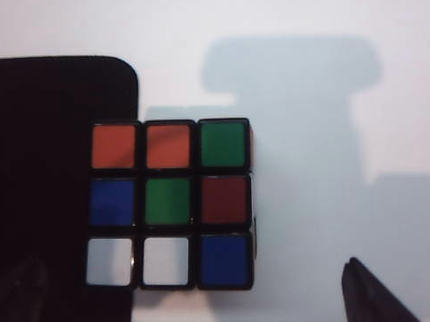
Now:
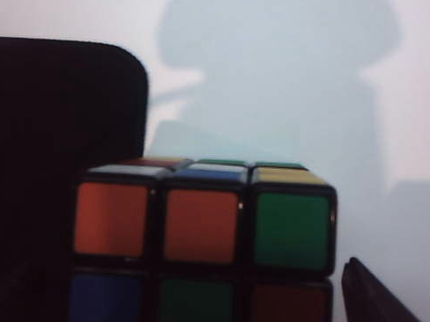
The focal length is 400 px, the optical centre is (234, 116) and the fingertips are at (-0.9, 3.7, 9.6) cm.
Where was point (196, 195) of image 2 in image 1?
[164, 128]
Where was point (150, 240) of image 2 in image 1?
[137, 158]
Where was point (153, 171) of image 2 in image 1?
[140, 120]
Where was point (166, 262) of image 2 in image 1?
[147, 170]
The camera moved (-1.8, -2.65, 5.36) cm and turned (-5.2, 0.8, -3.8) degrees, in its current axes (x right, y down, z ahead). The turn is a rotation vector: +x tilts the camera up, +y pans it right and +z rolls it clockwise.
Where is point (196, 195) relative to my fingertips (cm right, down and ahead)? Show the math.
In image 1: (164, 128)
Lens distortion: small
Without the rotation = (164, 128) rotated by (5.2, -0.8, 3.8) degrees = (159, 87)
Shift in y = 87 − 195 = -108 px
Pixels from centre = 87 − 116 = -29 px
Depth = (focal length × move down − pixels from centre × move ahead) ÷ shift = (400 × (-2.65) − (-29) × 5.36) ÷ (-108) = (-1060 − (-155.44)) ÷ (-108) = -904.56 ÷ (-108) = 8.4 cm
Right of the camera = (x − centre x) × depth ÷ focal length = (196 − 234) × 8.4 ÷ 400 = -0.8 cm
Down from the camera = (y − centre y) × depth ÷ focal length = (195 − 116) × 8.4 ÷ 400 = 1.7 cm
From the fingertips = (right, down, depth) − fingertips = (-0.8, 1.7, 8.4) − (-0.9, 3.7, 9.6) = (0.1, -2.0, -1.2) cm
Would the fingertips close on that exact spot? no
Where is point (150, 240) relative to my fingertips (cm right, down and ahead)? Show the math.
In image 1: (137, 158)
Lens distortion: small
Without the rotation = (137, 158) rotated by (5.2, -0.8, 3.8) degrees = (130, 115)
Shift in y = 115 − 240 = -125 px
Pixels from centre = 115 − 116 = -1 px
Depth = (focal length × move down − pixels from centre × move ahead) ÷ shift = (400 × (-2.65) − (-1) × 5.36) ÷ (-125) = (-1060 − (-5.36)) ÷ (-125) = -1054.64 ÷ (-125) = 8.4 cm
Right of the camera = (x − centre x) × depth ÷ focal length = (150 − 234) × 8.4 ÷ 400 = -1.8 cm
Down from the camera = (y − centre y) × depth ÷ focal length = (240 − 116) × 8.4 ÷ 400 = 2.6 cm
From the fingertips = (right, down, depth) − fingertips = (-1.8, 2.6, 8.4) − (-0.9, 3.7, 9.6) = (-0.9, -1.1, -1.2) cm
Would the fingertips close on that exact spot? maybe
